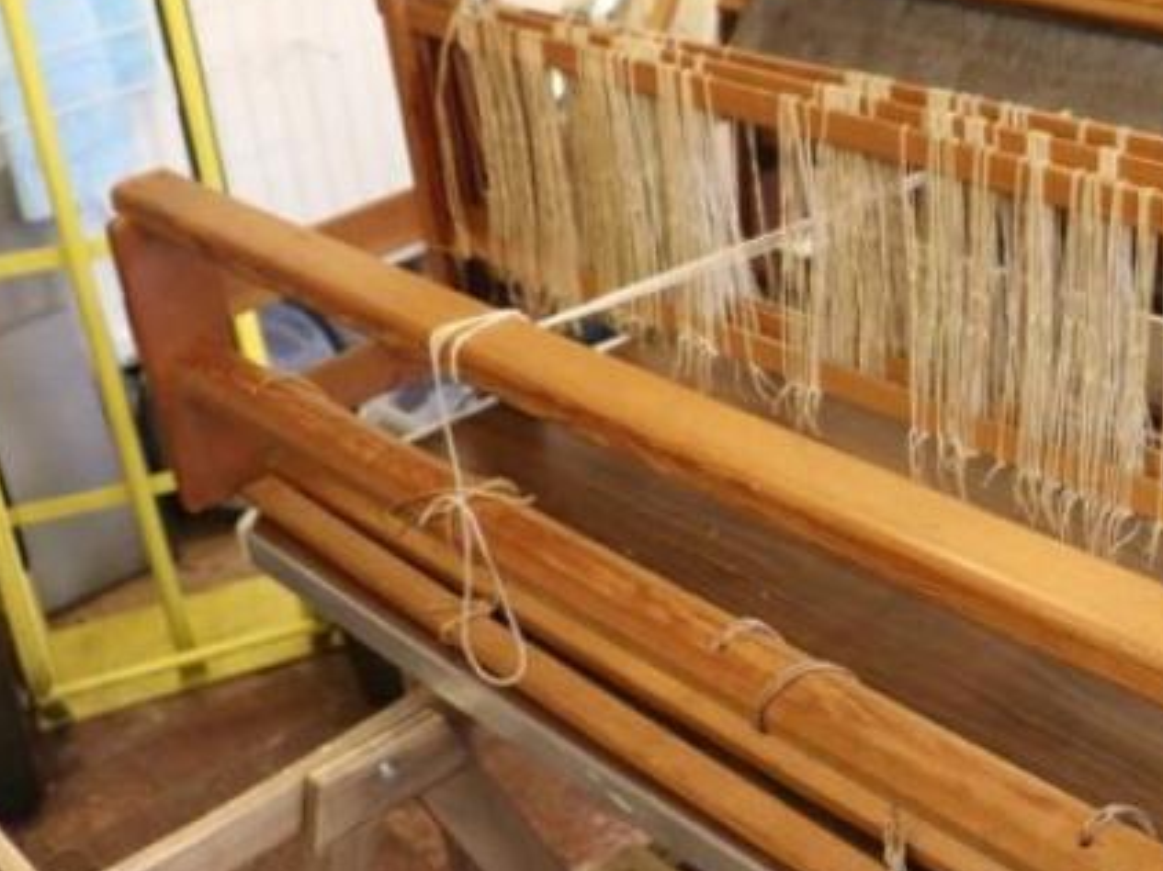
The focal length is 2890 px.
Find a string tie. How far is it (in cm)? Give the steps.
Position in the image: (467, 511)
Edges: (453, 321), (491, 684)
Apparent span = sqrt((491 - 453)^2 + (684 - 321)^2) = 365 px
Real span: about 20.2 cm
Depth = focal length * real span / apparent span = 2890 * 20.2 / 365 = 159.9 cm
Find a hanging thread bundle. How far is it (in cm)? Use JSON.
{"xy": [1029, 318], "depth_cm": 161.1}
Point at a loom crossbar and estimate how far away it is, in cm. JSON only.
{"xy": [833, 494], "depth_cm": 134.4}
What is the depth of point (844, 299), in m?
1.730
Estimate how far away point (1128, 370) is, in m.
1.590
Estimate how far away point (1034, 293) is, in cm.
159.7
